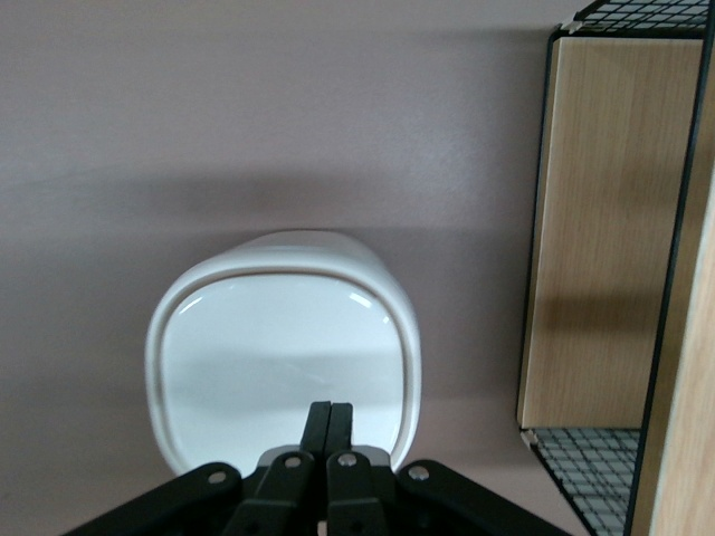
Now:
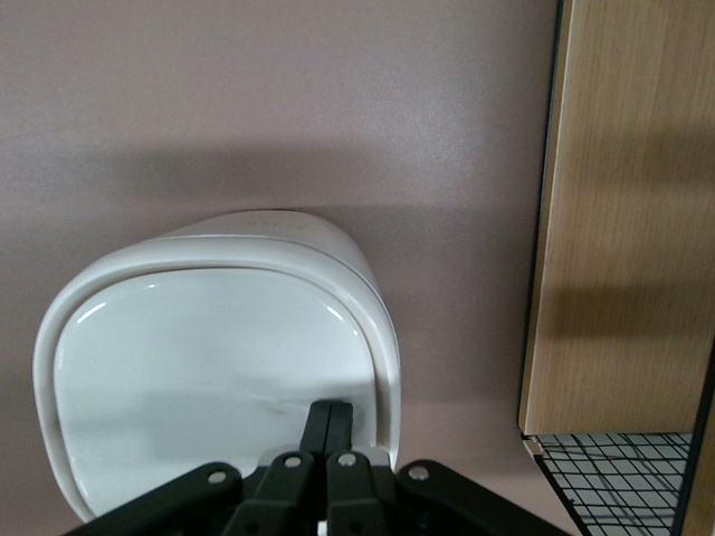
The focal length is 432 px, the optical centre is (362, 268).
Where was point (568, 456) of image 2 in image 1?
[560, 446]
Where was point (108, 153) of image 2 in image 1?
[175, 181]
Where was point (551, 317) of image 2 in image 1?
[544, 324]
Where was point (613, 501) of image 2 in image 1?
[598, 482]
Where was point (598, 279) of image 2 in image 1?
[583, 292]
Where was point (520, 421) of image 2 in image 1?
[518, 416]
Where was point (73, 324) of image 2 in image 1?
[177, 314]
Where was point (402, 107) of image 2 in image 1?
[419, 147]
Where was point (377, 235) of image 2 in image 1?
[396, 252]
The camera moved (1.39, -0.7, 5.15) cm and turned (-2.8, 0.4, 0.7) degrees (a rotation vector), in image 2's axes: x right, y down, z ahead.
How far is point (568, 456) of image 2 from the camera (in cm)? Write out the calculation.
In image 1: (560, 446)
Lens distortion: small
Corrected for the turn = (560, 446) rotated by (2.8, -0.4, -0.7) degrees = (555, 419)
Parallax in y = 419 − 456 = -37 px
Pixels from centre = 419 − 268 = 151 px
Depth = (focal length × move down − pixels from centre × move ahead) ÷ parallax = (432 × (-0.7) − 151 × 5.15) ÷ (-37) = (-302.4 − 777.65) ÷ (-37) = -1080.05 ÷ (-37) = 29.2 cm
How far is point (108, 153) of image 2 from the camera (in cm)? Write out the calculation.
In image 1: (175, 181)
Lens distortion: small
Corrected for the turn = (175, 181) rotated by (2.8, -0.4, -0.7) degrees = (168, 161)
Parallax in x = 168 − 108 = 60 px
Pixels from centre = 168 − 362 = -194 px
Depth = (focal length × move right − pixels from centre × move ahead) ÷ parallax = (432 × 1.39 − (-194) × 5.15) ÷ 60 = (600.48 − (-999.1)) ÷ 60 = 1599.58 ÷ 60 = 26.7 cm
